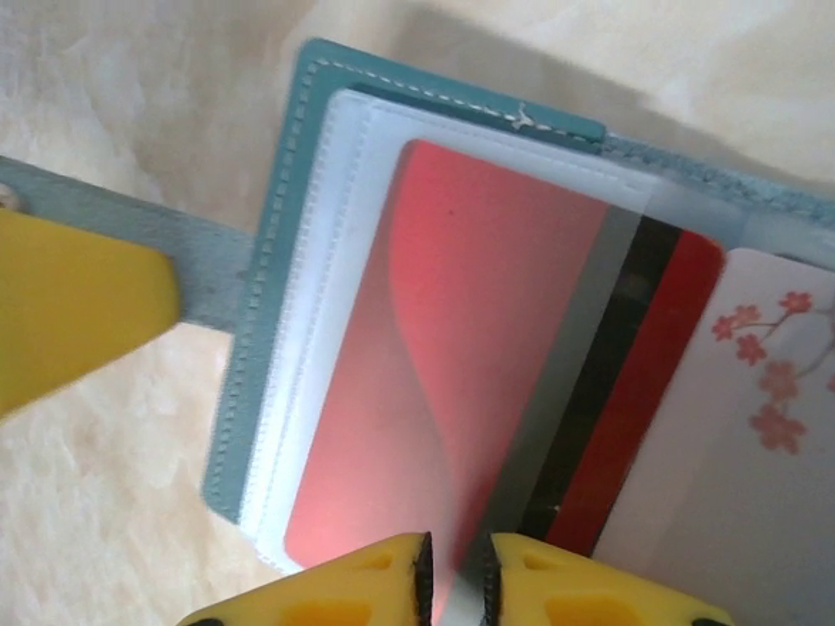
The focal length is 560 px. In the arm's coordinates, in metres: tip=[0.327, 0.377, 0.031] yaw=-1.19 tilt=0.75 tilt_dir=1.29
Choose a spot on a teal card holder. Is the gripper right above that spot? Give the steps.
Teal card holder: pixel (271, 285)
Where the gripper would land: (459, 560)
Gap right in the image ≈ -0.040 m
Gap up in the image ≈ 0.047 m
Image right, in the arm's axes = (cos(yaw), sin(yaw)) = (cos(-1.19), sin(-1.19)) = (0.372, -0.928)
Image up, in the arm's axes = (-sin(yaw), cos(yaw)) = (0.928, 0.372)
Move = gap right × image right + gap up × image up = -0.040 × (0.372, -0.928) + 0.047 × (0.928, 0.372) = (0.029, 0.055) m
Goal = tip + move = (0.327, 0.377) + (0.029, 0.055) = (0.356, 0.432) m
Distance to move = √(0.029² + 0.055²) = 0.062 m
Lined up (within 0.02 m)? 0.062 ≥ 0.02, so no
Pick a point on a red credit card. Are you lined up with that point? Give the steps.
Red credit card: pixel (470, 328)
Where the gripper would land: (459, 560)
Gap right in the image ≈ 0.004 m
Gap up in the image ≈ 0.038 m
Image right, in the arm's axes = (cos(yaw), sin(yaw)) = (cos(-1.19), sin(-1.19)) = (0.372, -0.928)
Image up, in the arm's axes = (-sin(yaw), cos(yaw)) = (0.928, 0.372)
Move = gap right × image right + gap up × image up = 0.004 × (0.372, -0.928) + 0.038 × (0.928, 0.372) = (0.037, 0.010) m
Goal = tip + move = (0.327, 0.377) + (0.037, 0.010) = (0.364, 0.387) m
Distance to move = √(0.037² + 0.010²) = 0.038 m
Lined up (within 0.02 m)? 0.038 ≥ 0.02, so no
